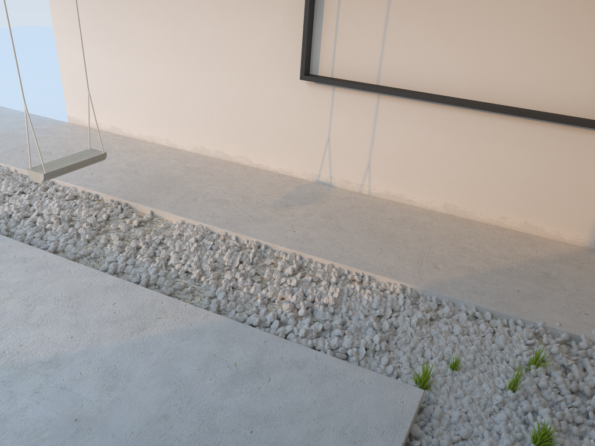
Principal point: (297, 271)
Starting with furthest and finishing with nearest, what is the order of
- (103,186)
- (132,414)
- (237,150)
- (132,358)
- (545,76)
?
(237,150), (103,186), (545,76), (132,358), (132,414)

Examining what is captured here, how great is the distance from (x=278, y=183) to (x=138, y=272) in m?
1.51

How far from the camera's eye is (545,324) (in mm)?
2536

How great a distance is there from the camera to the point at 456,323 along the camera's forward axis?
253cm

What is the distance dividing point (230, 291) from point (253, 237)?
1.81 ft

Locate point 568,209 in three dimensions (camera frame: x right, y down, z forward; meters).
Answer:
(1.72, -0.39, 3.26)

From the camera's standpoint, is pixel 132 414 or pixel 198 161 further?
pixel 198 161

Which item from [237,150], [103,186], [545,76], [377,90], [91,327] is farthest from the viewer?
[237,150]

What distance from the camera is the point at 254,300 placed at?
2622 millimetres

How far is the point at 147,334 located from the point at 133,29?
3.02m

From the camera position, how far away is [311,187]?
3879 mm

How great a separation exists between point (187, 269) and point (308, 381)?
1138 mm

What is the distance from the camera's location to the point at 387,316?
257 cm

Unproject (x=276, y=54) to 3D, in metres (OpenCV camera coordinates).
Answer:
(-0.15, -1.55, 3.67)

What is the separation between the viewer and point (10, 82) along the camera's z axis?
905cm

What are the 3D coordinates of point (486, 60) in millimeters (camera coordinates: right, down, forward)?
(1136, -1270, 3081)

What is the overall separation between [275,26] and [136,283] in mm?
2111

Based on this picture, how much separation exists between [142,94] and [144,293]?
102 inches

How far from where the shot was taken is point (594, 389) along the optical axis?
218cm

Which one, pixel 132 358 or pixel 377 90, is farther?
pixel 377 90

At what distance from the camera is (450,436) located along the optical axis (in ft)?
6.18

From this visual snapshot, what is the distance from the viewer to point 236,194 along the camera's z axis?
12.0 feet

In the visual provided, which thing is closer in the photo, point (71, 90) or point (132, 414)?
point (132, 414)
